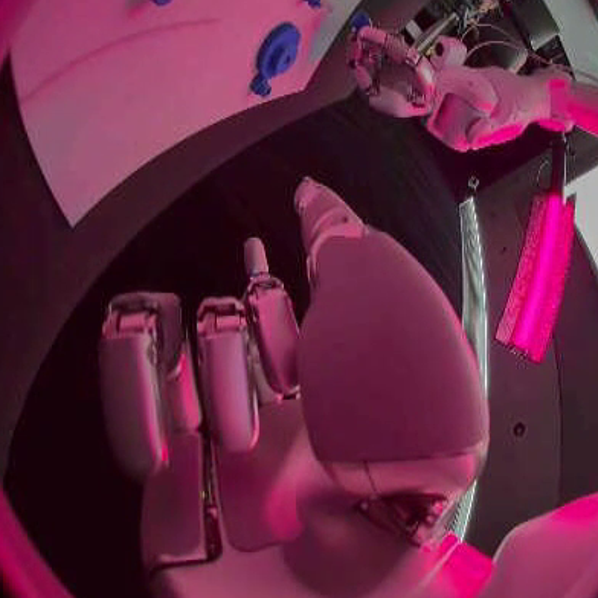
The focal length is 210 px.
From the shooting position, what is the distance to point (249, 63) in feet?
0.528

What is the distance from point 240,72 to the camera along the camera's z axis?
0.538 feet

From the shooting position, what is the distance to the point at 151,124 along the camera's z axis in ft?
0.419

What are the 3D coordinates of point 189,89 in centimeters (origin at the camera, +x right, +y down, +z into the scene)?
(-10.3, -14.9, 13.3)

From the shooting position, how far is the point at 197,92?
0.469 feet

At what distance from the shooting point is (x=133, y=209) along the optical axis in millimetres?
190

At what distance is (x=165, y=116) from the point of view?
135 millimetres

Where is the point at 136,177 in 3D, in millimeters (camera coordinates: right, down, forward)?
(-173, -96, 162)

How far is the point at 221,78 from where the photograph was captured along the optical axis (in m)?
0.153

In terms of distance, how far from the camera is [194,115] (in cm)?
16.6

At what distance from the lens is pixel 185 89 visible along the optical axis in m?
0.129
